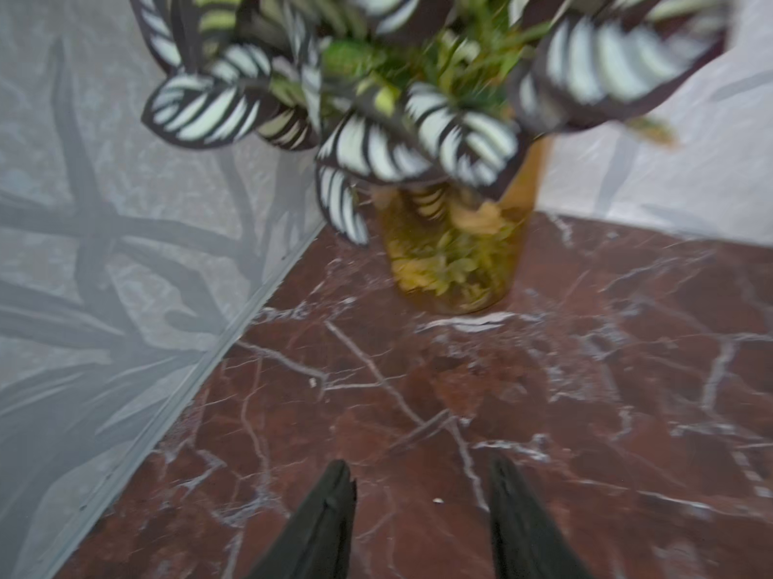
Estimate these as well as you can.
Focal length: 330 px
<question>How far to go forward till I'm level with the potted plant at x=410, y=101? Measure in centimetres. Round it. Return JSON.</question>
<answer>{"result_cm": 10}</answer>
